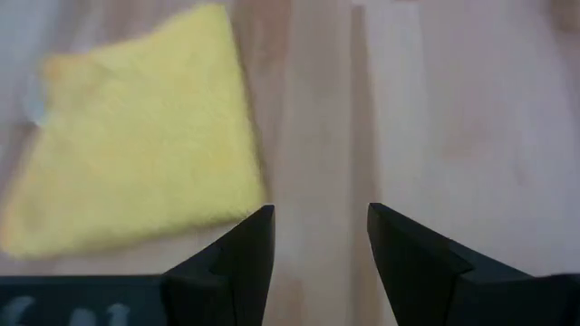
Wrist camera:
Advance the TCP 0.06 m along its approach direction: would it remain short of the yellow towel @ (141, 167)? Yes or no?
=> yes
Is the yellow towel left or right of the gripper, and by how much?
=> left 0.110 m
